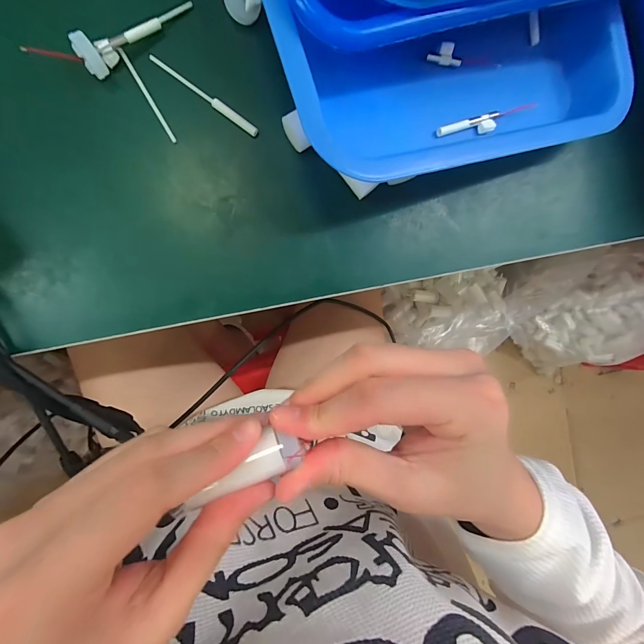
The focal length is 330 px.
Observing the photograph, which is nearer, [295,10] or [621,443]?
[295,10]

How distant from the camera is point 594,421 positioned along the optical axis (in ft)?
3.76

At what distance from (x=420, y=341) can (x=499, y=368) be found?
0.70 metres

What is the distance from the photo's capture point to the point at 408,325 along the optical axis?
61.4 cm

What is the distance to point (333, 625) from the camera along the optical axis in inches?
5.77

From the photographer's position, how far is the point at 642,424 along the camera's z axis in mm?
1128

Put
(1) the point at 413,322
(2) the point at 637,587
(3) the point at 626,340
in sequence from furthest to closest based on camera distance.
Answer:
(3) the point at 626,340, (1) the point at 413,322, (2) the point at 637,587

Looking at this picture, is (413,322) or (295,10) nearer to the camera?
(295,10)

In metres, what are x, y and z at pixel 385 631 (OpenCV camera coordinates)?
(0.027, 0.132, 0.143)

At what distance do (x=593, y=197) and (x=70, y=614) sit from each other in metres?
0.35

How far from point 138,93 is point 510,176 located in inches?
9.69

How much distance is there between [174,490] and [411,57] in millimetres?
249

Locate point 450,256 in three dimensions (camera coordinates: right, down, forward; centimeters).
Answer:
(8.9, -4.5, 23.1)

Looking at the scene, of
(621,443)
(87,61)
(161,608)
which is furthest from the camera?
(621,443)

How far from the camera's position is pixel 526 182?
23.5cm

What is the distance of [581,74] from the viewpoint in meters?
0.22

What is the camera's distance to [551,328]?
2.582 ft

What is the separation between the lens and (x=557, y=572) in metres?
0.17

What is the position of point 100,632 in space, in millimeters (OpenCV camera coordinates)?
(-65, 92, 99)

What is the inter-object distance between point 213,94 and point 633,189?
0.30 m

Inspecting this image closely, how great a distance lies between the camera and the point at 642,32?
0.722 feet

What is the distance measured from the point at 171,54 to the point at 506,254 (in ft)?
0.82

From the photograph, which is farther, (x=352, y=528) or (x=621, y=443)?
(x=621, y=443)
